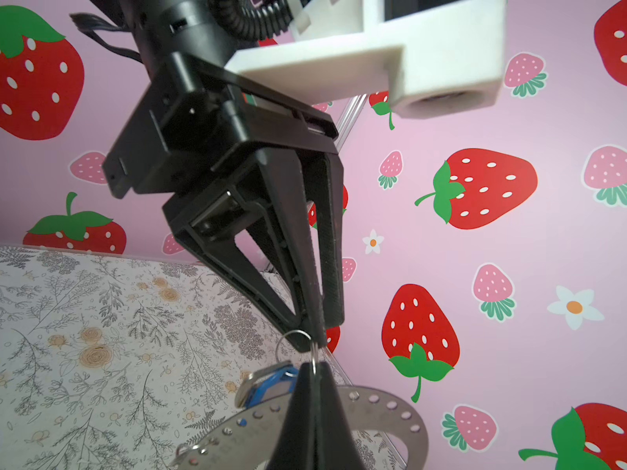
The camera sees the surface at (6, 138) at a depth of 46 centimetres.
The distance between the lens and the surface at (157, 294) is 56 centimetres.
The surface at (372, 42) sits 8 centimetres from the camera.
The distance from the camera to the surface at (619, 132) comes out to 42 centimetres.
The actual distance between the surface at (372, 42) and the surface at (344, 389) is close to 12 centimetres.
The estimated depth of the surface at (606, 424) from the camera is 38 centimetres.
